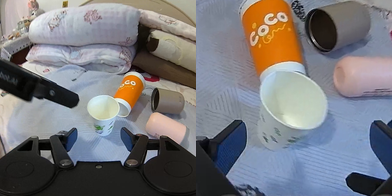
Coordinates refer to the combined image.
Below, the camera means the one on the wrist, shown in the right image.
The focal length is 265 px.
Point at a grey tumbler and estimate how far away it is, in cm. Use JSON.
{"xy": [337, 25], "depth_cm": 39.5}
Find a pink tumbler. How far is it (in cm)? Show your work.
Pixel: (369, 77)
Opposite edges: (369, 56), (369, 96)
Size in pixels = 96 - 56 = 40 px
True size ≈ 5.8 cm
Depth = focal length * true size / size in pixels = 265 * 5.8 / 40 = 38.4 cm
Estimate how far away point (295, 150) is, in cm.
30.6
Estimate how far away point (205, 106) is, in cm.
30.5
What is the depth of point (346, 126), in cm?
35.2
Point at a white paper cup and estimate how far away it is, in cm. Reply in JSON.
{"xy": [289, 113], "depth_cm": 25.8}
